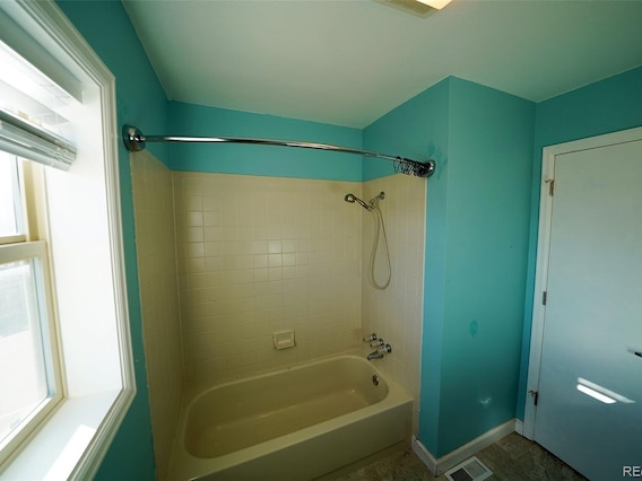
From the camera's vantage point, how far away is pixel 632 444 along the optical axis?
3.88ft

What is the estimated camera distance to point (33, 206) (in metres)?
0.79

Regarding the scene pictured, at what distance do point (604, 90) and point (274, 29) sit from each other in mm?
1821

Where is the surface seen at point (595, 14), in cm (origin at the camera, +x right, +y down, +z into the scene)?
(110, -90, 87)

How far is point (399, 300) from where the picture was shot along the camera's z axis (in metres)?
1.76

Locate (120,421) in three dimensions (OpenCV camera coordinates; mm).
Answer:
(-663, 607, 836)

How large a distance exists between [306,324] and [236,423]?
34.9 inches

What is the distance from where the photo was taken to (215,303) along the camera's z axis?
187 cm

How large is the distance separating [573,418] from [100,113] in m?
2.84

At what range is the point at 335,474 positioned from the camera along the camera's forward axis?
1.46 metres

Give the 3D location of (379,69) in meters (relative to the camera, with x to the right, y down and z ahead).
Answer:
(0.33, -0.95, 1.29)

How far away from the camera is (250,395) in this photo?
194cm

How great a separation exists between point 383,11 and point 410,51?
0.29m

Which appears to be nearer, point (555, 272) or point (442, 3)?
point (442, 3)

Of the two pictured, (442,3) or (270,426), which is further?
(270,426)

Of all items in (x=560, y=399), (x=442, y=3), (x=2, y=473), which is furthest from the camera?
(x=560, y=399)

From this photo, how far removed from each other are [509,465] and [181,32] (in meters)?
3.03

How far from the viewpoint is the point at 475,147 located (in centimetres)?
137

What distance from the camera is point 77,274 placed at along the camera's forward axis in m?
0.83

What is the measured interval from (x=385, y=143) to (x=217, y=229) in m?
1.46

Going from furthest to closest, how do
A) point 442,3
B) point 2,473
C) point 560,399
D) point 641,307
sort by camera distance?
point 560,399 → point 641,307 → point 442,3 → point 2,473

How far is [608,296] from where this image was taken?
1.26 metres
